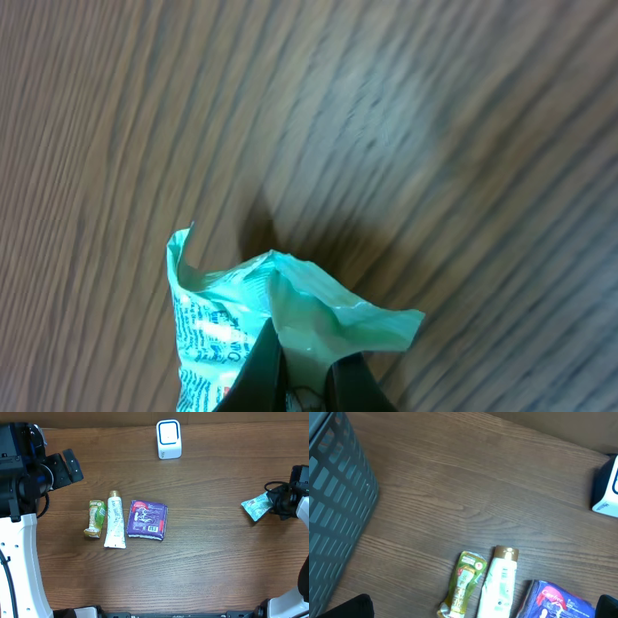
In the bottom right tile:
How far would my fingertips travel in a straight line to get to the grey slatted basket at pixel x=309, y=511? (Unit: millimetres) 250 mm
